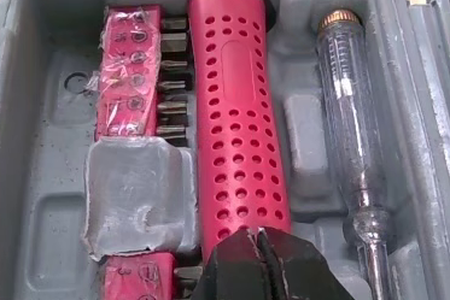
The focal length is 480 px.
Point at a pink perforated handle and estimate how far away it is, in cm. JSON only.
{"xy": [237, 122], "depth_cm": 12.4}
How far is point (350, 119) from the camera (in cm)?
12.8
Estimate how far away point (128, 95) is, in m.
0.131
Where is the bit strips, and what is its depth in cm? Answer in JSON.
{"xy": [134, 42], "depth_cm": 13.8}
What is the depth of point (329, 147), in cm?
12.9
